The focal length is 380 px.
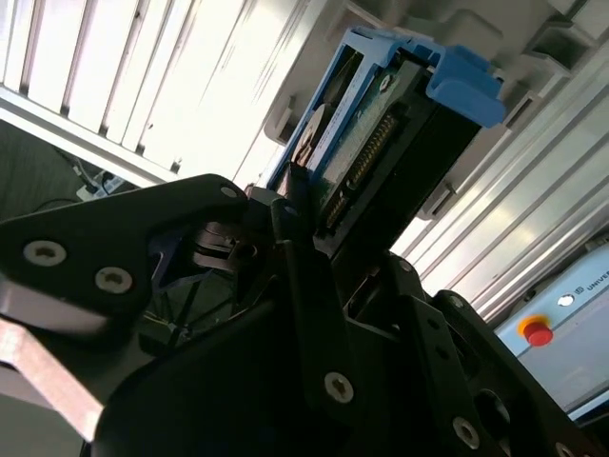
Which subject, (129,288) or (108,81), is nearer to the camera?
(129,288)

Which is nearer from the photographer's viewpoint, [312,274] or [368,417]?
[368,417]

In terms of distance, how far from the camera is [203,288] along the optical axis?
151.3 cm

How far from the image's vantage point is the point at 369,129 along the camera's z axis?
117mm

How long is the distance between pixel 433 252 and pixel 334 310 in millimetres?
401

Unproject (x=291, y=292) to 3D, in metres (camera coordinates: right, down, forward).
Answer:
(-0.002, 0.014, 0.082)

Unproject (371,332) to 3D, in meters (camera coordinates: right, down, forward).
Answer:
(0.017, 0.026, 0.092)

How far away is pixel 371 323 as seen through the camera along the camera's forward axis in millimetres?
114

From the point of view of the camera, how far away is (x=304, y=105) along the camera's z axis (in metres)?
0.361

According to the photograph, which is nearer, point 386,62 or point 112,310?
point 112,310

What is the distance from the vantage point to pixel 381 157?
0.366 ft

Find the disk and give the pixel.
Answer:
(381, 144)

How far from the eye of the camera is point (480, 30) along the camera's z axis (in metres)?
0.201

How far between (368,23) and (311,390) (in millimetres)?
311

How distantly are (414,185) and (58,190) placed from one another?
5.197 ft

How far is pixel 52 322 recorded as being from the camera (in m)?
0.064

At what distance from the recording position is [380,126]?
11.1 cm

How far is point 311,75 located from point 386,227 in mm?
270
